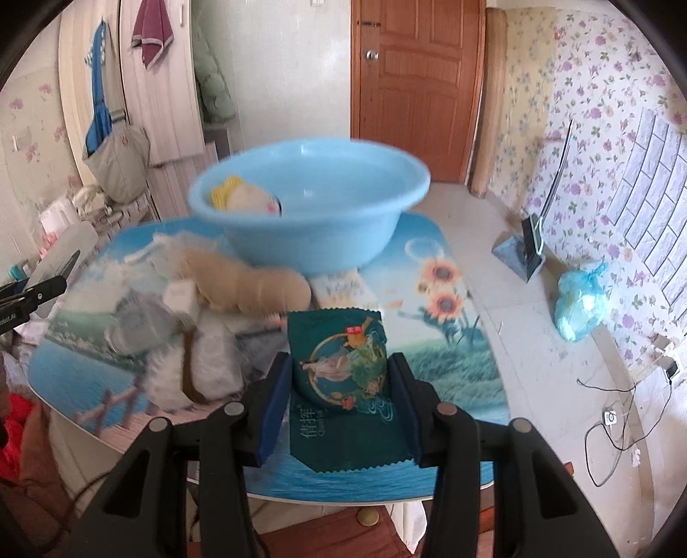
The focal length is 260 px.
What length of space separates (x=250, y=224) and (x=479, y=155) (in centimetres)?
180.8

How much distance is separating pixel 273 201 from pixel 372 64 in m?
1.486

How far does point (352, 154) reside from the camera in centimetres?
32.6

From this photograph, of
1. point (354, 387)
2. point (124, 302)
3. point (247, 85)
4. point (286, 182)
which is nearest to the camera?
point (354, 387)

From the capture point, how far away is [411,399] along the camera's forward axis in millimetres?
81

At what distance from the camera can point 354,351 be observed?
0.355 ft

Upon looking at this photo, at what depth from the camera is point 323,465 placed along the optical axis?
0.090m

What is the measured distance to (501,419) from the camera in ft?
0.501

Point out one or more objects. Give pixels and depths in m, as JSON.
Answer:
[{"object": "blue basin", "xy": [309, 223], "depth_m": 0.165}]

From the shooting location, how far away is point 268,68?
1.045 metres

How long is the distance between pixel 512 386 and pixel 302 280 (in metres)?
0.838

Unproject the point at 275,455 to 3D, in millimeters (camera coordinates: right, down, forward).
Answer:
(-42, 106, 143)

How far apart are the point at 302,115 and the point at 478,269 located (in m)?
1.289

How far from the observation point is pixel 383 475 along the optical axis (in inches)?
5.25

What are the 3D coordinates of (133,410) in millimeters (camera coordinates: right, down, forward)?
(-171, 99, 151)

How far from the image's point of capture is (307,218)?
0.164 metres

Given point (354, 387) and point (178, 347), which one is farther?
point (178, 347)

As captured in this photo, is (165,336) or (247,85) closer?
(165,336)
